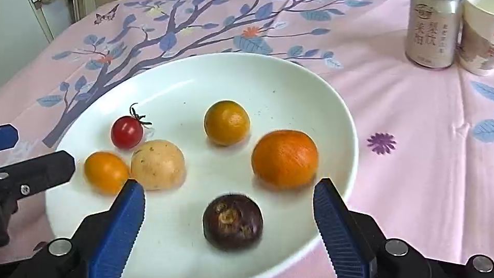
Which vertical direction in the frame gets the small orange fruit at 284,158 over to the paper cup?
up
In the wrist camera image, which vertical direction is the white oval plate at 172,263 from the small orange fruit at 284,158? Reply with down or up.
down
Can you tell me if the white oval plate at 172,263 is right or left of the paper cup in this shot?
left
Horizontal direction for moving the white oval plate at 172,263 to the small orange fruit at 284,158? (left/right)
right
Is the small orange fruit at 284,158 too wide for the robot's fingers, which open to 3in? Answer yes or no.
no
